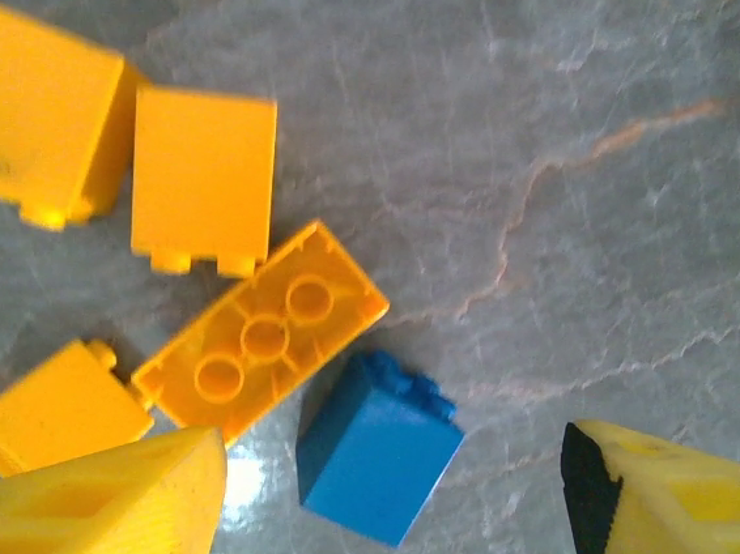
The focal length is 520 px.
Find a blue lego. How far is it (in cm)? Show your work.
Location: (377, 450)
Edge pixels: (332, 520), (420, 374)
Span in the image = sqrt((420 - 332)^2 + (520 - 374)^2) = 170 px
Actual span: about 4.9 cm
Distance = focal length * actual span / span in the image = 520 * 4.9 / 170 = 15.0 cm
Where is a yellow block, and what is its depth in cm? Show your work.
Location: (204, 145)
Edge pixels: (198, 258), (207, 94)
Span in the image = sqrt((207 - 198)^2 + (258 - 94)^2) = 164 px
Actual span: about 3.9 cm
Distance = focal length * actual span / span in the image = 520 * 3.9 / 164 = 12.4 cm
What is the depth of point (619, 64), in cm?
17.4
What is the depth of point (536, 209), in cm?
17.4
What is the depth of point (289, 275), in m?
0.139
